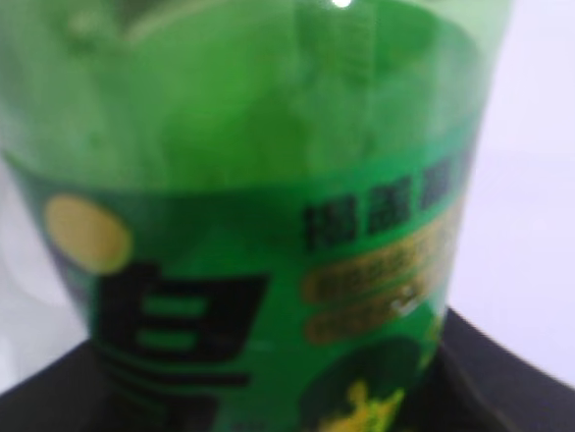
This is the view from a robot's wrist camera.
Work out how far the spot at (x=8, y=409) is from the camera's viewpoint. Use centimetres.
6.4
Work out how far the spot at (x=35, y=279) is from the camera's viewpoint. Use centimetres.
22.7
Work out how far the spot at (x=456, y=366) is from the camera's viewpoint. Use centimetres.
7.5
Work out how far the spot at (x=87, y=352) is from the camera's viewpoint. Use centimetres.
7.9
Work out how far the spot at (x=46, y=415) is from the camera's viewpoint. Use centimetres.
6.2
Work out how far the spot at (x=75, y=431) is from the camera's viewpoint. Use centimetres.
5.9
